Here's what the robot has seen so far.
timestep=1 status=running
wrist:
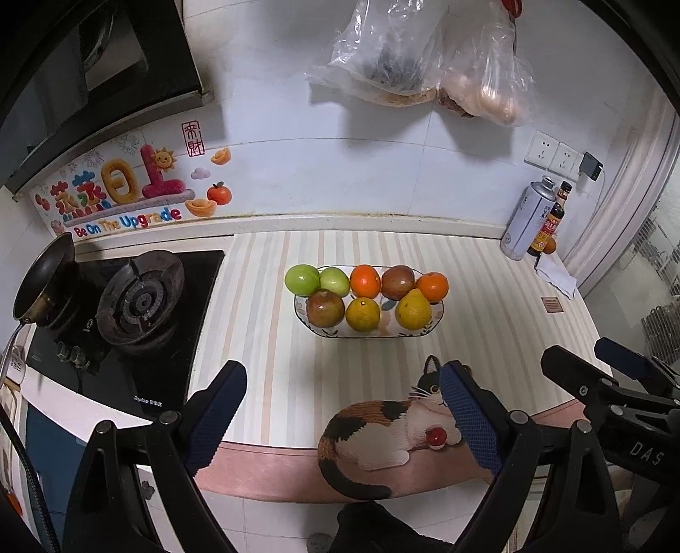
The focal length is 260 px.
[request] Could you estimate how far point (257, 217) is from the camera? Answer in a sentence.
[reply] The camera is 22.9 inches from point (257, 217).
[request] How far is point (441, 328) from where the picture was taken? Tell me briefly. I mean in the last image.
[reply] 18.5 inches.
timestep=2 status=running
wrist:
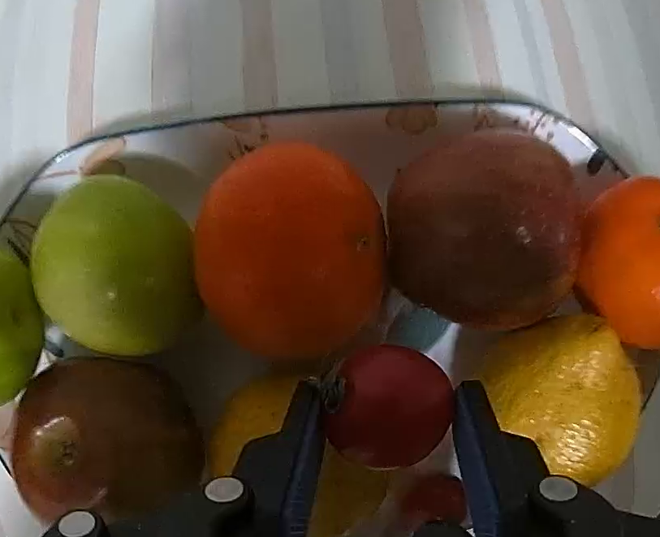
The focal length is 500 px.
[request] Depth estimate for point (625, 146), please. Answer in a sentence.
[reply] I'd estimate 8.1 inches.
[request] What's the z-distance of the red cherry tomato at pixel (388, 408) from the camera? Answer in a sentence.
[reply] That's 4.1 inches.
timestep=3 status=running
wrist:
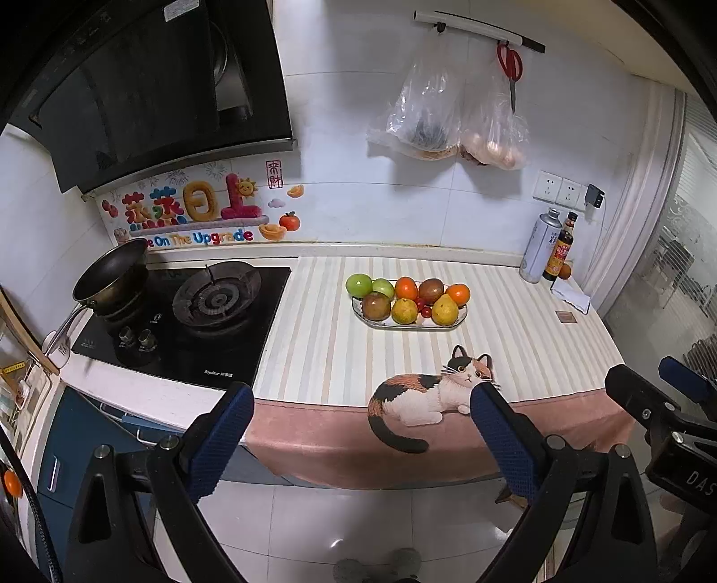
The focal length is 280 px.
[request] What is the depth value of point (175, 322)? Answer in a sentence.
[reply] The depth is 23.8 inches.
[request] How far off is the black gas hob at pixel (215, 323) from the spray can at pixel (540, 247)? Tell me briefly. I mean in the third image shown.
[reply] 35.0 inches
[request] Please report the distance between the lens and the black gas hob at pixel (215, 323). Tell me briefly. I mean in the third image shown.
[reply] 21.5 inches or so.
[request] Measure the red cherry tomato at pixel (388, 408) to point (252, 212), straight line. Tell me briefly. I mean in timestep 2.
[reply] approx 2.3 inches
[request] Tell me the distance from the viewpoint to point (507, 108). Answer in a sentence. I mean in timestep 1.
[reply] I'd say 11.1 inches.
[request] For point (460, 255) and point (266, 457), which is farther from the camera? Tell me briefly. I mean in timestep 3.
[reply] Point (460, 255), I'd say.
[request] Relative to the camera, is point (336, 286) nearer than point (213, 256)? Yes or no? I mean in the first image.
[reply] Yes.
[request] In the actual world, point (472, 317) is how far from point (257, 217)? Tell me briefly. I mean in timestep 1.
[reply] ~20.8 inches
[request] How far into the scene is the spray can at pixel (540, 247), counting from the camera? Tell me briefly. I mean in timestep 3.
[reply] Depth: 26.7 inches.
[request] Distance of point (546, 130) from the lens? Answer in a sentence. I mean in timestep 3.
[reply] The depth is 19.7 inches.
